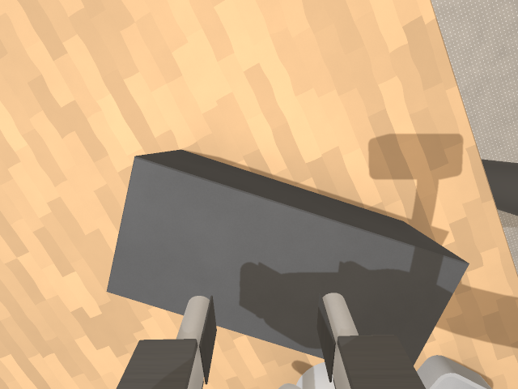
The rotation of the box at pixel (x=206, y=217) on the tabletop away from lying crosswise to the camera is 18 degrees.
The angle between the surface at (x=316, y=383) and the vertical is 3 degrees.
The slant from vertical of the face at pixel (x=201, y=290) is 90 degrees.
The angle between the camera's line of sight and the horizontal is 77 degrees.
